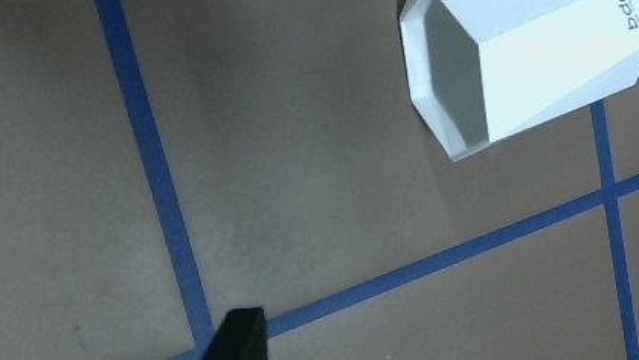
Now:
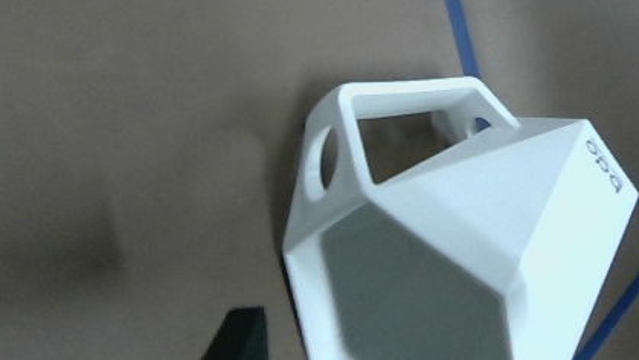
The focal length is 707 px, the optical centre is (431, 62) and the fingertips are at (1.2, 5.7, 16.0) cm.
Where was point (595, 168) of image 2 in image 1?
[616, 9]
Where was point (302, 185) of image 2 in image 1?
out of view
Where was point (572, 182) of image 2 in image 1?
[584, 10]
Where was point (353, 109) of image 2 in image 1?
out of view
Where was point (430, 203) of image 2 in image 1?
out of view
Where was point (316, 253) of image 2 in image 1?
[421, 26]
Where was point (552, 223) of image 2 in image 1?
[546, 26]
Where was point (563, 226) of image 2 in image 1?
[556, 31]
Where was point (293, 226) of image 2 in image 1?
[406, 5]
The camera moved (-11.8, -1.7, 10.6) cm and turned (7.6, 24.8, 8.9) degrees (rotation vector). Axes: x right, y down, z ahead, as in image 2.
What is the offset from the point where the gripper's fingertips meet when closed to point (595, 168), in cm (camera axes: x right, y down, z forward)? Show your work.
Same point in image 1: (616, 9)
Lens distortion: small
With the camera's turn undone = (616, 9) rotated by (-7.6, -24.8, -8.9) degrees = (302, 100)
Parallax in x = 302 - 595 = -293 px
Pixels from centre = 302 - 431 = -129 px
Depth = (focal length * move right - pixels from centre * move ahead) / parallax = (707 * (-11.8) - (-129) * 10.6) / (-293) = (-8342.6 - (-1367.4)) / (-293) = -6975.2 / (-293) = 23.8 cm
Right of the camera = (x - centre x) * depth / focal length = (595 - 431) * 23.8 / 707 = 5.5 cm
Down from the camera = (y - centre y) * depth / focal length = (168 - 62) * 23.8 / 707 = 3.6 cm
From the fingertips = (right, down, depth) - fingertips = (5.5, 3.6, 23.8) - (1.2, 5.7, 16.0) = (4.3, -2.1, 7.8) cm
Between the fingers? no
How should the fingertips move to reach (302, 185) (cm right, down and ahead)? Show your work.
Same point in image 1: out of view, so can't triangulate
Estimated depth ≈ 21.0 cm
Right of the camera = (x - centre x) * depth / focal length = (302 - 431) * 21.0 / 707 = -3.8 cm
Down from the camera = (y - centre y) * depth / focal length = (185 - 62) * 21.0 / 707 = 3.7 cm
From the fingertips = (right, down, depth) - fingertips = (-3.8, 3.7, 21.0) - (1.2, 5.7, 16.0) = (-5.0, -2.0, 5.0) cm
Between the fingers? no
